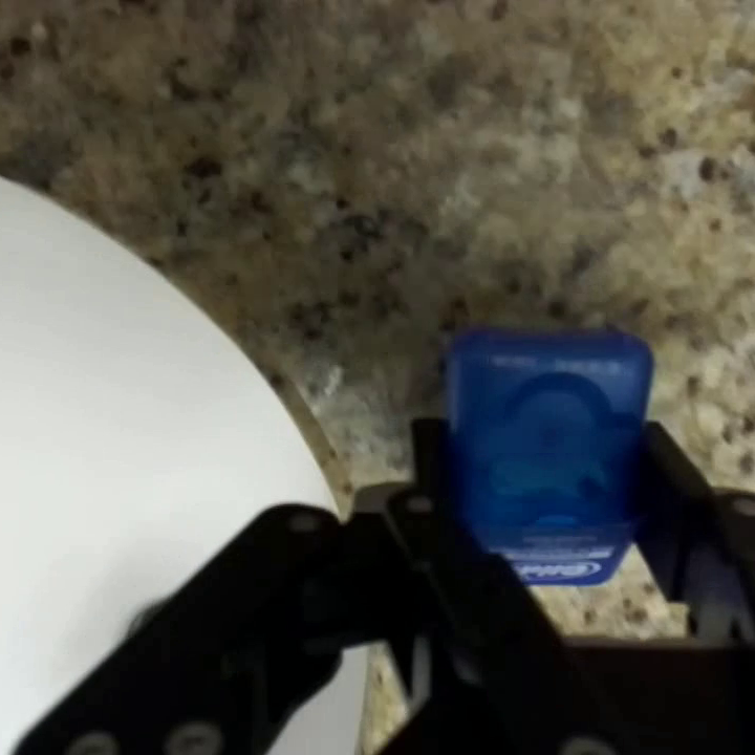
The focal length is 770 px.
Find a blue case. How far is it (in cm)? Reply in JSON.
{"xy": [546, 389], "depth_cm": 15.3}
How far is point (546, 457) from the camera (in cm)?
15.5
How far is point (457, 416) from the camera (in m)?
0.155
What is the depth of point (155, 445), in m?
0.192
